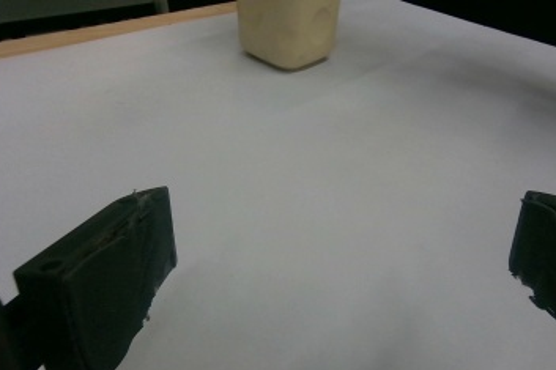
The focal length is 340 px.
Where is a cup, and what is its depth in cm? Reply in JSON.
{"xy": [289, 30], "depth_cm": 31.0}
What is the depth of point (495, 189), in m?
0.237
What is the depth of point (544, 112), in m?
0.337
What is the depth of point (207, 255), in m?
0.172
